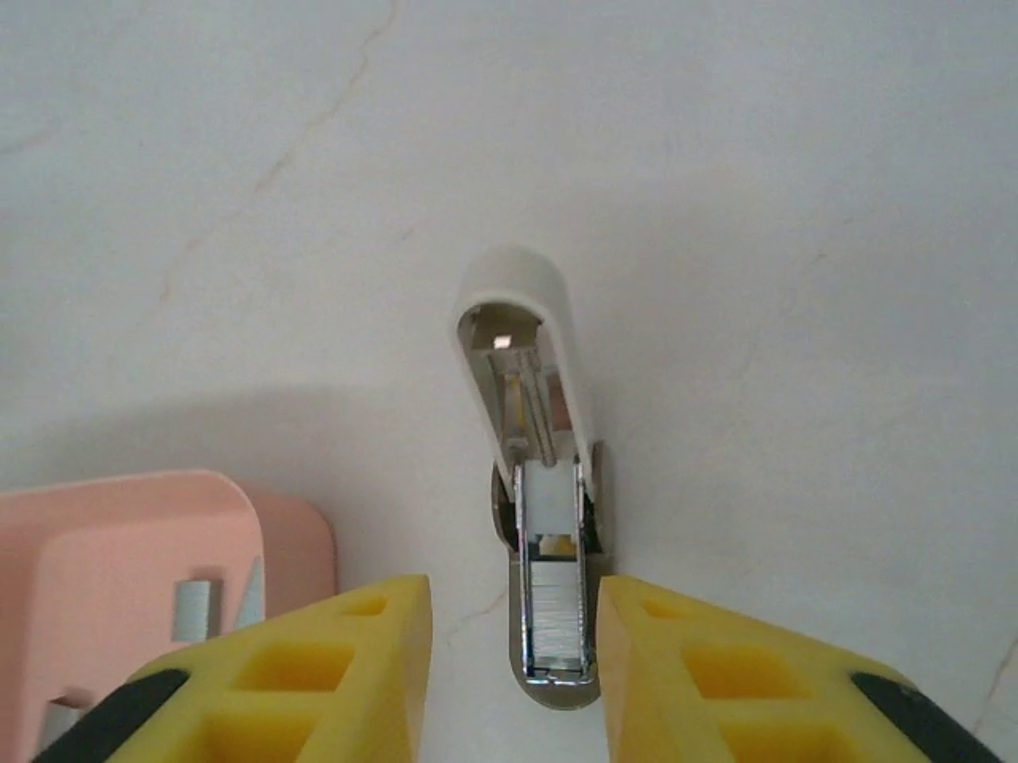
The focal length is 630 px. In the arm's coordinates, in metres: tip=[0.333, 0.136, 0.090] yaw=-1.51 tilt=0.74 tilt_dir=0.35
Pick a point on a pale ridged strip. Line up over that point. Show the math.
Pale ridged strip: pixel (554, 612)
Spot straight below the gripper: (576, 578)
Offset right in the picture ≈ -0.005 m
Offset up in the picture ≈ -0.008 m
Picture right, in the arm's axes = (cos(yaw), sin(yaw)) = (cos(-1.51), sin(-1.51)) = (0.061, -0.998)
Picture up, in the arm's axes = (-sin(yaw), cos(yaw)) = (0.998, 0.061)
Move = offset right × picture right + offset up × picture up = -0.005 × (0.061, -0.998) + (-0.008) × (0.998, 0.061) = (-0.008, 0.005) m
Goal = tip + move = (0.333, 0.136) + (-0.008, 0.005) = (0.325, 0.141) m
Length of the move = √((-0.008)² + 0.005²) = 0.009 m
Already lined up (within 0.02 m)? 0.009 < 0.02, so yes
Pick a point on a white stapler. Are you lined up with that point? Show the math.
White stapler: pixel (541, 414)
Spot straight below the gripper: (576, 578)
Offset right in the picture ≈ -0.004 m
Offset up in the picture ≈ 0.036 m
Picture right, in the arm's axes = (cos(yaw), sin(yaw)) = (cos(-1.51), sin(-1.51)) = (0.061, -0.998)
Picture up, in the arm's axes = (-sin(yaw), cos(yaw)) = (0.998, 0.061)
Move = offset right × picture right + offset up × picture up = -0.004 × (0.061, -0.998) + 0.036 × (0.998, 0.061) = (0.036, 0.006) m
Goal = tip + move = (0.333, 0.136) + (0.036, 0.006) = (0.369, 0.142) m
Length of the move = √(0.036² + 0.006²) = 0.036 m
Lined up (within 0.02 m)? 0.036 ≥ 0.02, so no
